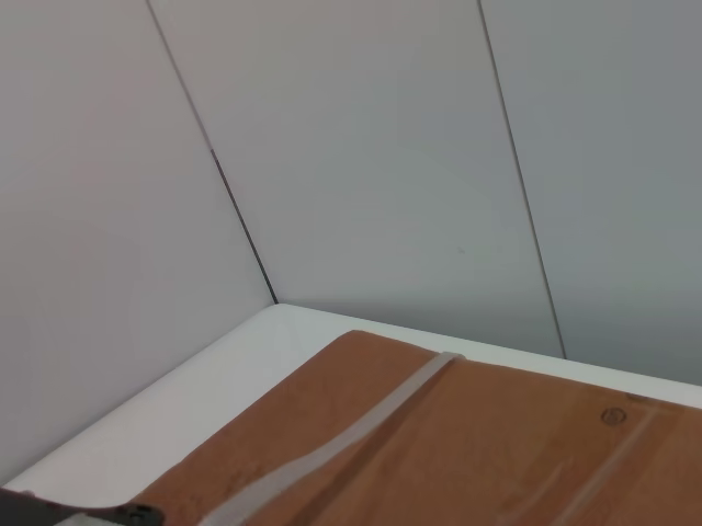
Q: Tell me the distance from the viewpoint to the table strip near (x=199, y=396). [mm]
A: The table strip near (x=199, y=396) has a depth from the camera of 827 millimeters.
Q: Is the spot at pixel (x=256, y=377) less than 400 millimeters away from where the picture was taken? (Y/N)
A: N.
Q: Compare the spot at pixel (x=274, y=240) with the spot at pixel (x=168, y=491): which one is closer to the camera?
A: Of the spot at pixel (x=274, y=240) and the spot at pixel (x=168, y=491), the one in front from the camera's view is the spot at pixel (x=168, y=491).
